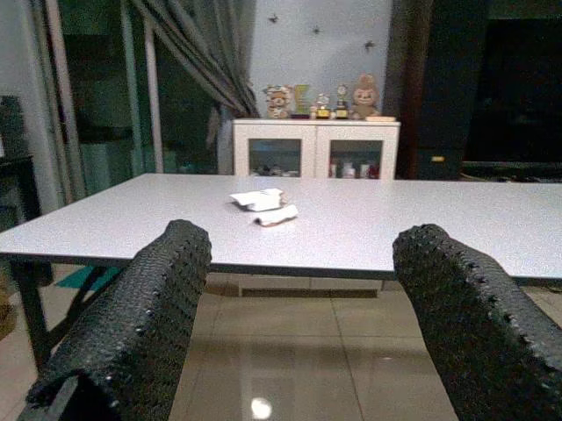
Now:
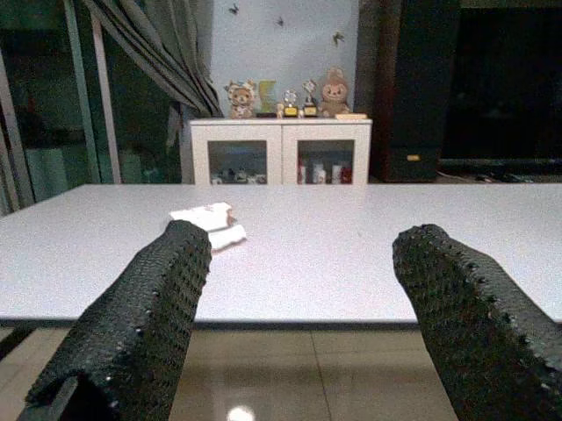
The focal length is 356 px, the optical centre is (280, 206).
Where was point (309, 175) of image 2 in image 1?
[339, 173]
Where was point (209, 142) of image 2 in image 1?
[250, 140]
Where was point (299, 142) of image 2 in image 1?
[331, 141]
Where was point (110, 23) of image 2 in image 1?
[163, 30]
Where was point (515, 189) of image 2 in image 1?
[536, 188]
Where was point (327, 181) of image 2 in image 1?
[356, 178]
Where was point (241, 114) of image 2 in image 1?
[277, 115]
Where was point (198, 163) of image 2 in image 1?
[238, 159]
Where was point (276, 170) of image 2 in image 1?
[309, 167]
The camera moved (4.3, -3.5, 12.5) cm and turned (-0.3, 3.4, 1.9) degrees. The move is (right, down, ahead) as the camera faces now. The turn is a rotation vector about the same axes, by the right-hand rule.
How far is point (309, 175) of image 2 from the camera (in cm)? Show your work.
In image 1: (339, 173)
Lens distortion: small
Corrected for the turn = (339, 173) rotated by (0.3, -3.4, -1.9) degrees = (316, 170)
Shift in x = 316 - 309 = 7 px, too small to triangulate
Depth by eye ≈ 147.6 cm
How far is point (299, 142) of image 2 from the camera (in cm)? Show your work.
In image 1: (331, 141)
Lens distortion: small
Corrected for the turn = (331, 141) rotated by (0.3, -3.4, -1.9) degrees = (307, 138)
Shift in x = 307 - 299 = 8 px, too small to triangulate
Depth by eye ≈ 141.3 cm
